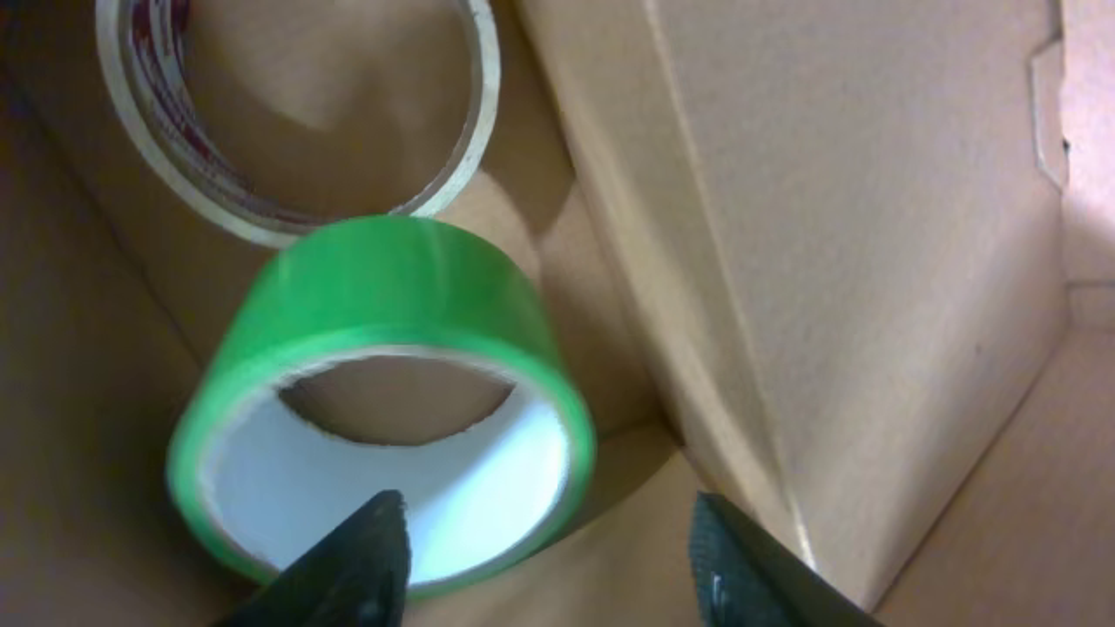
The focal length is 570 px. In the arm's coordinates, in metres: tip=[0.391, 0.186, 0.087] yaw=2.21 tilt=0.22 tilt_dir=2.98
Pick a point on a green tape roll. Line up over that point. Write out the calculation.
Green tape roll: at (389, 286)
Going straight down, the gripper lands at: (526, 418)
Offset right in the picture ~ -0.029 m
Offset up in the picture ~ 0.034 m
Picture right, in the arm's axes = (cos(yaw), sin(yaw)) = (cos(2.21), sin(2.21)) = (-0.597, 0.803)
Picture up, in the arm's axes = (-sin(yaw), cos(yaw)) = (-0.803, -0.597)
Move = offset right * picture right + offset up * picture up = -0.029 * (-0.597, 0.803) + 0.034 * (-0.803, -0.597) = (-0.010, -0.044) m
New position = tip + move = (0.391, 0.186) + (-0.010, -0.044) = (0.381, 0.142) m
Length of the move = sqrt((-0.010)**2 + (-0.044)**2) = 0.045 m
Lined up already (within 0.02 m)? 0.045 >= 0.02, so no
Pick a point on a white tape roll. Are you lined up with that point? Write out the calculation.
White tape roll: at (141, 101)
Going straight down, the gripper lands at: (526, 418)
Offset right in the picture ~ -0.087 m
Offset up in the picture ~ 0.071 m
Picture right, in the arm's axes = (cos(yaw), sin(yaw)) = (cos(2.21), sin(2.21)) = (-0.597, 0.803)
Picture up, in the arm's axes = (-sin(yaw), cos(yaw)) = (-0.803, -0.597)
Move = offset right * picture right + offset up * picture up = -0.087 * (-0.597, 0.803) + 0.071 * (-0.803, -0.597) = (-0.005, -0.112) m
New position = tip + move = (0.391, 0.186) + (-0.005, -0.112) = (0.386, 0.074) m
Length of the move = sqrt((-0.005)**2 + (-0.112)**2) = 0.112 m
Lined up (within 0.02 m)? 0.112 >= 0.02, so no
